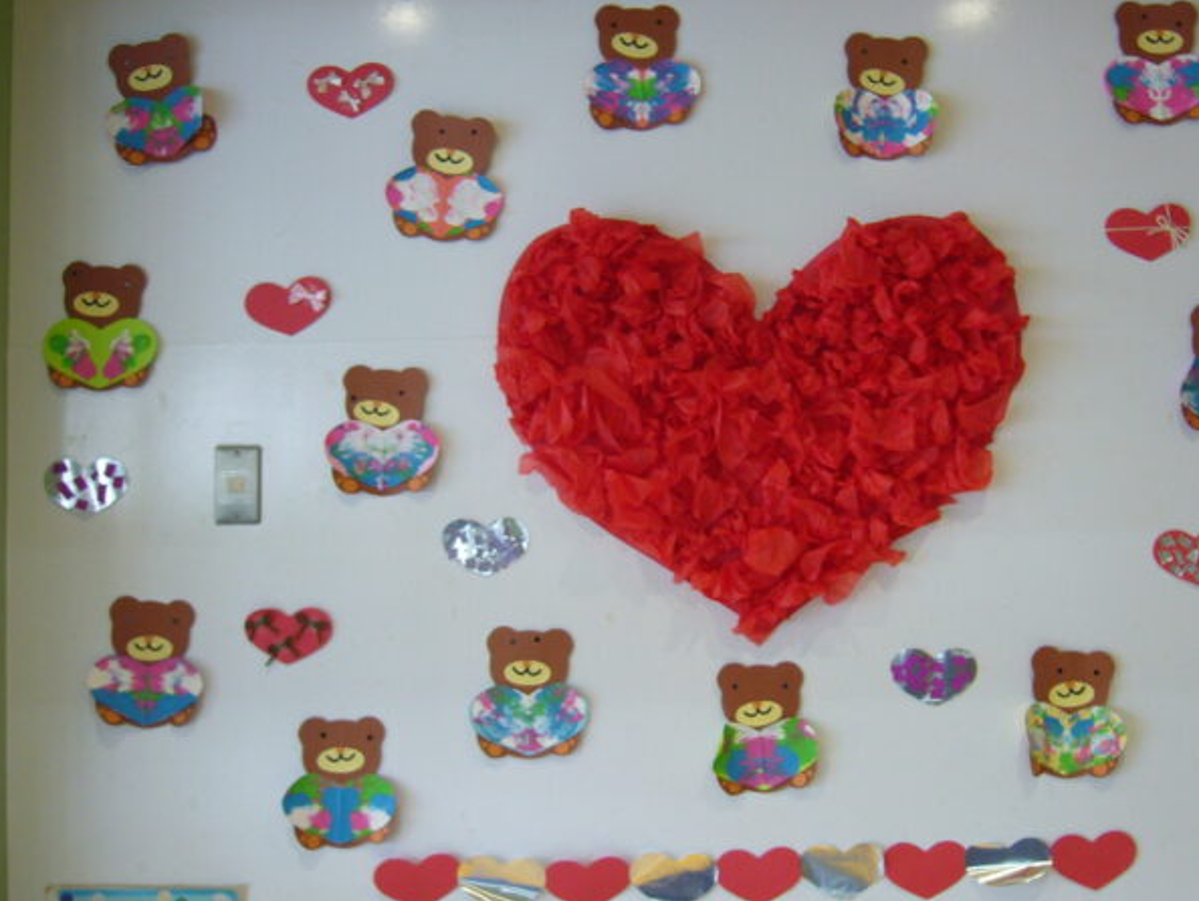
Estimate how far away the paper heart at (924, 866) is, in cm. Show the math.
Opposite edges: (884, 870), (965, 870)
Actual span ≈ 12.2 cm
Apparent span = 965 - 884 = 81 px
Focal length ≈ 1570 px
Depth = focal length × actual span / apparent span = 1570 × 12.2 / 81 = 236.5 cm
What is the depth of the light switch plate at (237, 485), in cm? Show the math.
Opposite edges: (237, 444), (237, 526)
Actual span ≈ 12.2 cm
Apparent span = 526 - 444 = 82 px
Depth = focal length × actual span / apparent span = 1570 × 12.2 / 82 = 233.6 cm
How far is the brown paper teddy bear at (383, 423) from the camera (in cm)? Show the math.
Opposite edges: (383, 368), (383, 496)
Actual span ≈ 19.3 cm
Apparent span = 496 - 368 = 128 px
Depth = focal length × actual span / apparent span = 1570 × 19.3 / 128 = 236.7 cm
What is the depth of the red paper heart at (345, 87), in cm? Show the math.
Opposite edges: (306, 90), (395, 84)
Actual span ≈ 13.7 cm
Apparent span = √((395 - 306)² + (90 - 84)²) = 89 px
Depth = focal length × actual span / apparent span = 1570 × 13.7 / 89 = 241.7 cm
